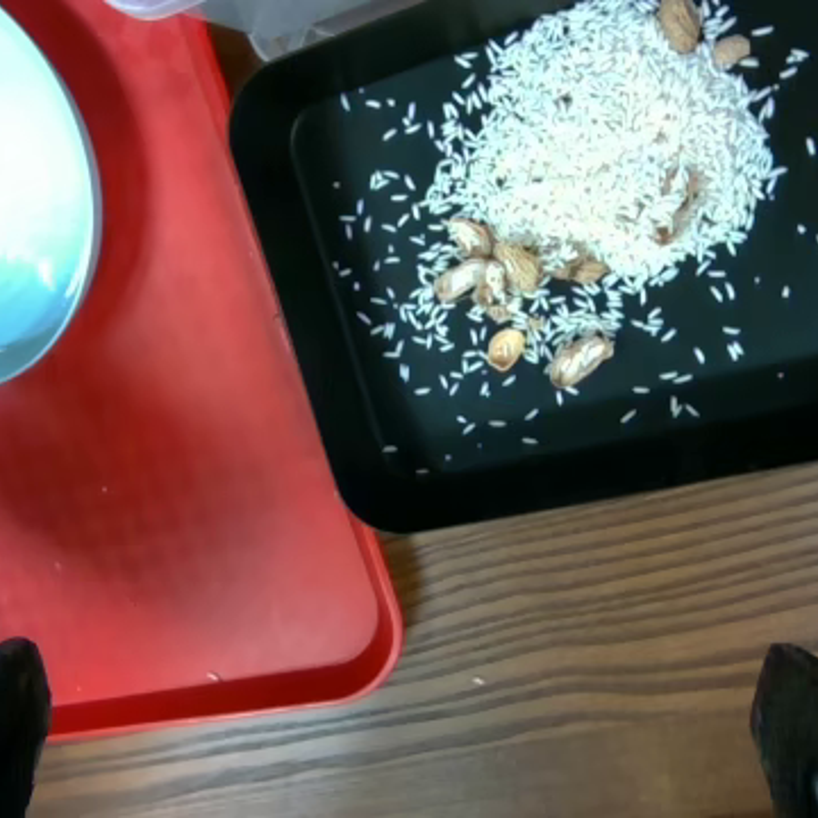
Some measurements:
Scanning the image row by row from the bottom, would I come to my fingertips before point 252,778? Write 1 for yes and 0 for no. 0.
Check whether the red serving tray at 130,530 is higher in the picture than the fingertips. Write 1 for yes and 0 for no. 1.
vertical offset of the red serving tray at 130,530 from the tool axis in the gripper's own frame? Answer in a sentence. The TCP, moving up or down in the tool frame to center on the red serving tray at 130,530, needs to go 14.3 centimetres down.
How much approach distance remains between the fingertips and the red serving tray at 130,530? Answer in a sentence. The fingertips would draw even with the red serving tray at 130,530 after a forward move of 24.4 centimetres.
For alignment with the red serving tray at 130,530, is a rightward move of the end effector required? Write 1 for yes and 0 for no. 0
